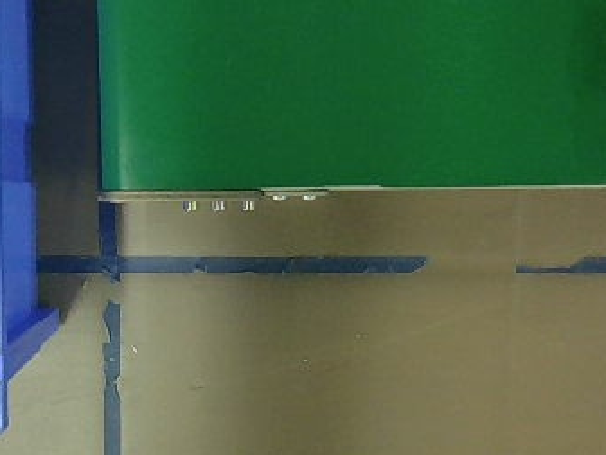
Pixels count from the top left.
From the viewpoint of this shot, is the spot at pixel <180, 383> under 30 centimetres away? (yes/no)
No.
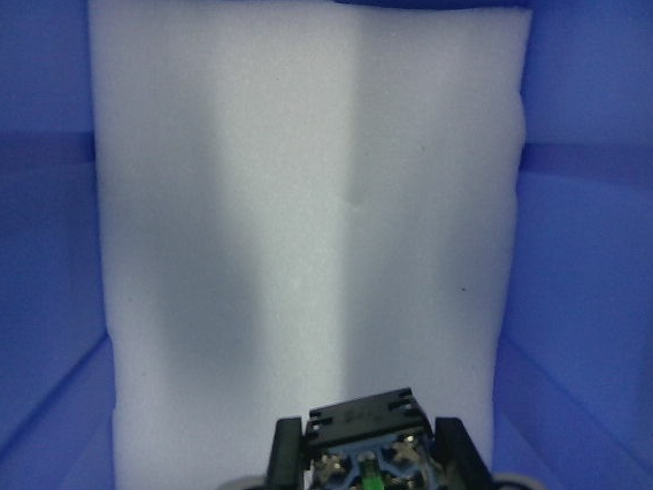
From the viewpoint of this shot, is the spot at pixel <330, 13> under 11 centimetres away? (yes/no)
No.
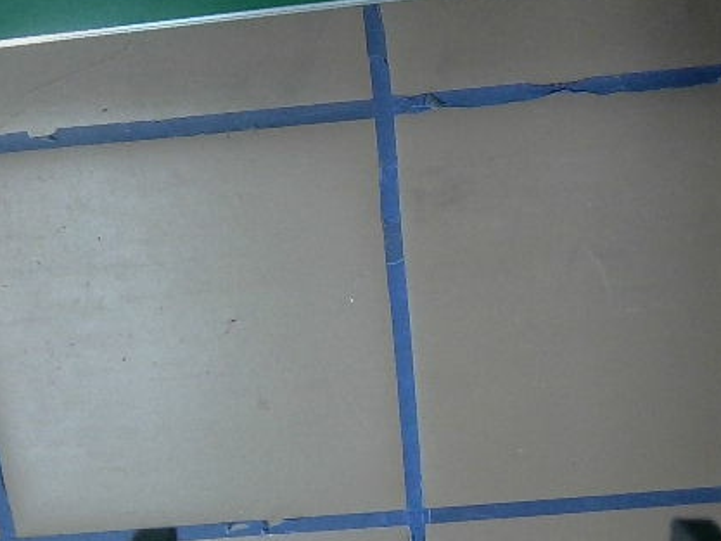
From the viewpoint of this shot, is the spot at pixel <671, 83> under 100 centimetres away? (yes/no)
Yes.
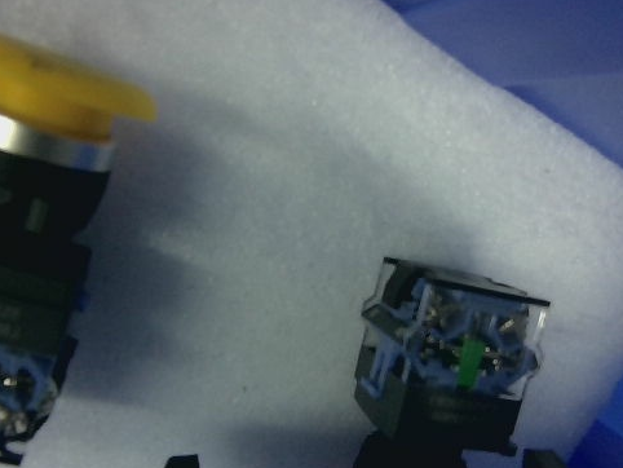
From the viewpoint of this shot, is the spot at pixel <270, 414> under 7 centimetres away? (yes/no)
No.
